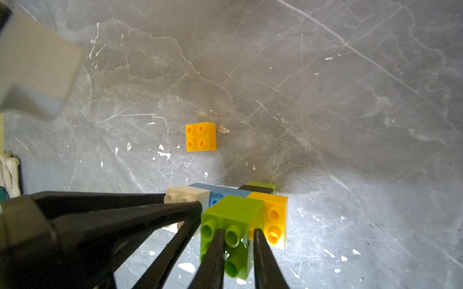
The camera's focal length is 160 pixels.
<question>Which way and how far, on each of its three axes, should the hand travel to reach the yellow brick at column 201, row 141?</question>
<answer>left: 4.1 centimetres, up: 1.2 centimetres, forward: 9.8 centimetres</answer>
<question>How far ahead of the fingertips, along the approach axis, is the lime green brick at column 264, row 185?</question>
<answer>6.9 centimetres</answer>
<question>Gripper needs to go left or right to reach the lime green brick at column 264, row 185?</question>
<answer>right</answer>
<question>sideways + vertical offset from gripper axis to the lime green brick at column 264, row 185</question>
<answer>right: 2.6 centimetres, down: 2.1 centimetres</answer>
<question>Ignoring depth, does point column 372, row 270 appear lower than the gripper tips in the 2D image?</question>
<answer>yes</answer>
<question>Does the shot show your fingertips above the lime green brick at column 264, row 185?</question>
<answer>no</answer>
